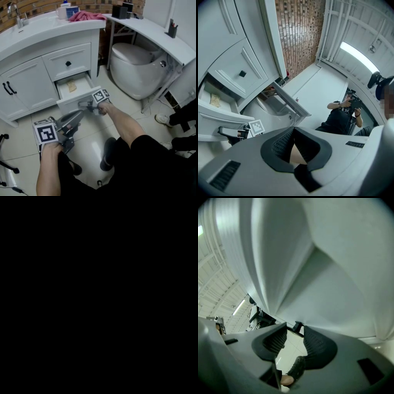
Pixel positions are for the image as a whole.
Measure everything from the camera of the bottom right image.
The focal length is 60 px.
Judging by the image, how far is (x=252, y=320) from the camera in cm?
68.8

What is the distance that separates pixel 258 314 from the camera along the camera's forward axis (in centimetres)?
76.6

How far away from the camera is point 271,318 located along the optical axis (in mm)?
847

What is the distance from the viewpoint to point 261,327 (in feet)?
2.36

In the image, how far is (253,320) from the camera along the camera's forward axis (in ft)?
2.27

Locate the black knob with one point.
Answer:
[297, 326]
